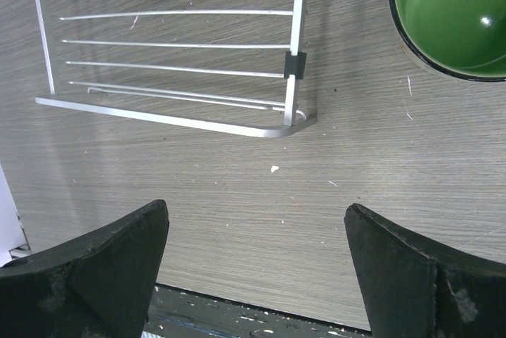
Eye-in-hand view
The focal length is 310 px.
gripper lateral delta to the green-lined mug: 0.169 metres to the right
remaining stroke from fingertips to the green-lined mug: 0.135 metres
